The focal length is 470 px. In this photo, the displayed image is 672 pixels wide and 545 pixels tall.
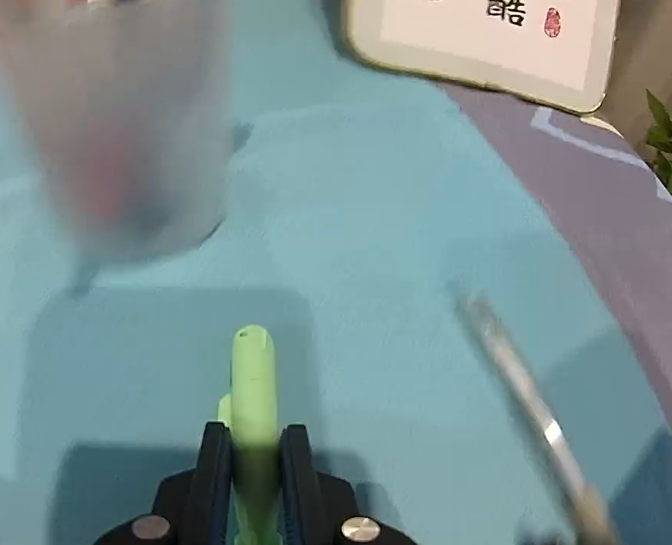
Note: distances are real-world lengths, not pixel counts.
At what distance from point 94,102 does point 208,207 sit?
0.205ft

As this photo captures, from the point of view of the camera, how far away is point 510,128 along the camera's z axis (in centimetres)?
25.4

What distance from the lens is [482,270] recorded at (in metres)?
0.185

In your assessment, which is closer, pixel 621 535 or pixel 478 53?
pixel 621 535

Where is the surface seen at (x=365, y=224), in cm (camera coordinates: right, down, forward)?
(1.2, -1.9, 18.6)

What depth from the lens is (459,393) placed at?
0.151 metres

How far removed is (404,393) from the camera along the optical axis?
14.7 cm

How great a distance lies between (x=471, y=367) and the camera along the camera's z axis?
0.158 m

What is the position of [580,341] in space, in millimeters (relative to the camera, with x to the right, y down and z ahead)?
(103, 26, 176)

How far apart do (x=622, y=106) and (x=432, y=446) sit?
2.636ft

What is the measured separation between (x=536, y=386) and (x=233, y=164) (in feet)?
0.490

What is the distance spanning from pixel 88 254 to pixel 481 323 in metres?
0.144

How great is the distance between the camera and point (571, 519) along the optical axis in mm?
131

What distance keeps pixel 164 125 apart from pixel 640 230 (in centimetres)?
25.5

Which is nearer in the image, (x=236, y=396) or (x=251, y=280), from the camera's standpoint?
(x=236, y=396)

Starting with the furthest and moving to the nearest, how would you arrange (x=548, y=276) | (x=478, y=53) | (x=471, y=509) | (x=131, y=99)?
1. (x=478, y=53)
2. (x=548, y=276)
3. (x=471, y=509)
4. (x=131, y=99)

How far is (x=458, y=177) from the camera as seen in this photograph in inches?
8.49

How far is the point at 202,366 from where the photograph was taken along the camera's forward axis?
0.139m

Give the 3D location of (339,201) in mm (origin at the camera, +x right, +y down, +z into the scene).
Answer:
(2, -29, 191)

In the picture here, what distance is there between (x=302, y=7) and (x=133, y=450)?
0.312 meters

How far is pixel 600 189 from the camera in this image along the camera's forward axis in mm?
244

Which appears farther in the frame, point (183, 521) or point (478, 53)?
point (478, 53)

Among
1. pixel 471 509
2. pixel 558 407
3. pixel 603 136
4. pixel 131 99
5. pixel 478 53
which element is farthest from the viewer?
pixel 603 136
